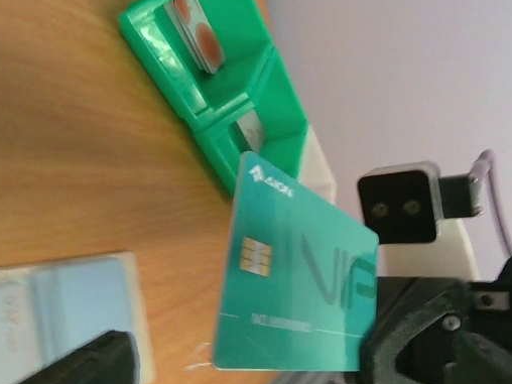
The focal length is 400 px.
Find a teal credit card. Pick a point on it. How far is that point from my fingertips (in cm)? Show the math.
Where the fingertips would meet: pixel (291, 354), depth ≈ 9.5 cm
Teal credit card: pixel (299, 287), depth ≈ 11.6 cm
Ahead = object depth - fingertip depth = 11.6 - 9.5 = 2.1 cm
Right of the fingertips ≈ 0.2 cm
Down from the fingertips ≈ -1.2 cm
Straight-line distance = √(ahead² + right² + down²) = √(2.1² + 0.2² + (-1.2)²) = 2.4 cm
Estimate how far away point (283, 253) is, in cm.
11.0
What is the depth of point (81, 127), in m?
0.30
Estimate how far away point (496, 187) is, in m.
0.65
